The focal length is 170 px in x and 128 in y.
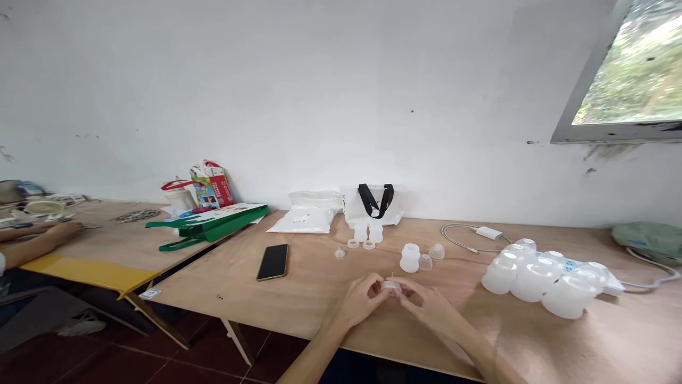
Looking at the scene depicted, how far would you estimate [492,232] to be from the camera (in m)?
0.644

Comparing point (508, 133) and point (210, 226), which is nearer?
point (508, 133)

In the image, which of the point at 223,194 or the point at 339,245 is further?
the point at 223,194

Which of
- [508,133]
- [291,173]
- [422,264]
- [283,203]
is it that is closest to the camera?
[422,264]

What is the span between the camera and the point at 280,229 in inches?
28.65

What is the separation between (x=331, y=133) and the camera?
0.691 meters

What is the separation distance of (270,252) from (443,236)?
646mm

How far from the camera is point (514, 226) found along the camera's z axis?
29.12 inches

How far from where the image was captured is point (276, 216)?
2.939 feet

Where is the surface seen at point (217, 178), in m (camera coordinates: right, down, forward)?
(-0.676, -0.104, 0.893)

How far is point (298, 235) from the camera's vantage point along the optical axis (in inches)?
27.89

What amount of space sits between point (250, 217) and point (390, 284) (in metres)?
0.759

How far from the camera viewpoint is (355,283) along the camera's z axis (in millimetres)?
366

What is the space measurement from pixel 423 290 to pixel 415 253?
155 millimetres

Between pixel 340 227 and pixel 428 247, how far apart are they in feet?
1.172

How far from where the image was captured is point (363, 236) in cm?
64.1

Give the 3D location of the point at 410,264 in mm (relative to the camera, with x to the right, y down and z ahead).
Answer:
(183, 268, 484)

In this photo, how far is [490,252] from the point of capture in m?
0.562

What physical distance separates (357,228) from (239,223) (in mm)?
560

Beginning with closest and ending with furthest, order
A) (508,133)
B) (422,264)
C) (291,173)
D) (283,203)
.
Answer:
(422,264), (508,133), (291,173), (283,203)

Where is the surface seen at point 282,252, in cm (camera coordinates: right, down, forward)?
(-22.3, 27.0, 59.5)

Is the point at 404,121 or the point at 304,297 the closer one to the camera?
the point at 304,297

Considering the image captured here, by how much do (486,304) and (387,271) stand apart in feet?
0.748
